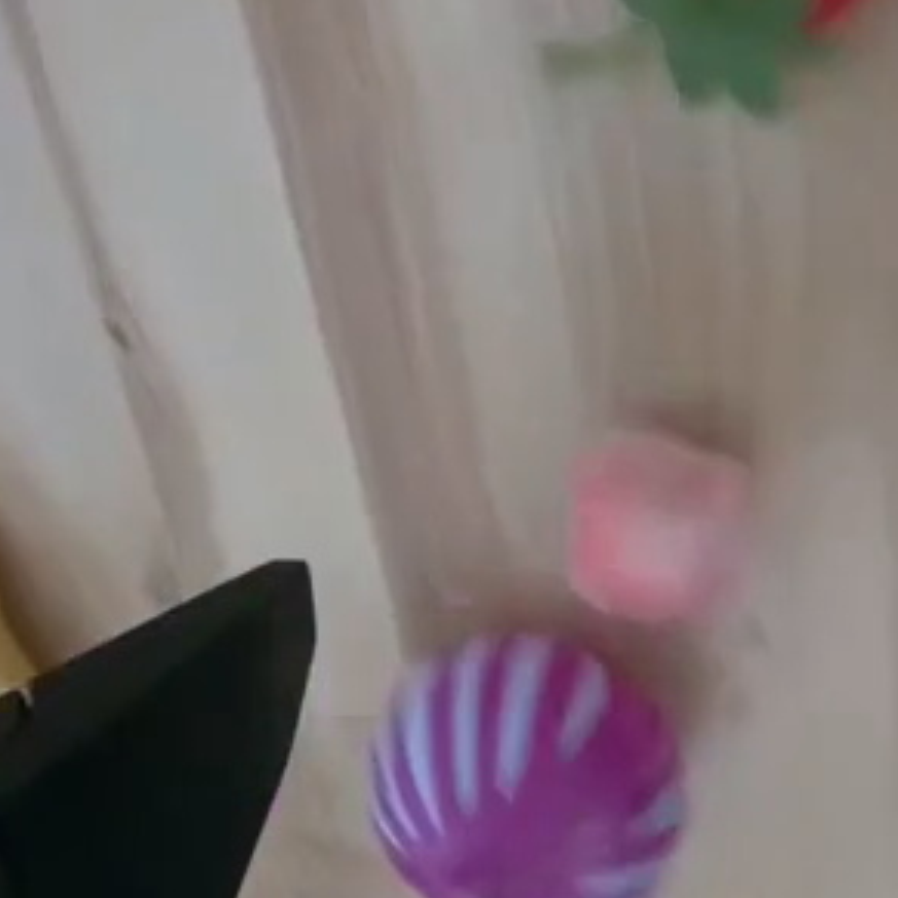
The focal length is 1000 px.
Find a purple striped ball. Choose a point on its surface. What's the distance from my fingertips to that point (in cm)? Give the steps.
Where the fingertips would meet: pixel (678, 614), depth ≈ 11.0 cm
Purple striped ball: pixel (526, 794), depth ≈ 15.5 cm
Ahead = object depth − fingertip depth = 15.5 − 11.0 = 4.5 cm
Right of the fingertips ≈ -1.9 cm
Down from the fingertips ≈ 3.6 cm
Distance = √(ahead² + right² + down²) = √(4.5² + (-1.9)² + 3.6²) = 6.1 cm
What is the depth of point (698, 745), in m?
0.188
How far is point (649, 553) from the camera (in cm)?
15.2
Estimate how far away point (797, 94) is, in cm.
14.4
